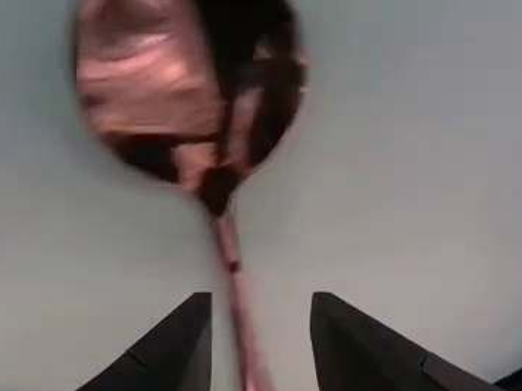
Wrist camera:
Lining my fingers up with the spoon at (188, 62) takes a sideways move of 1.7 cm to the left.
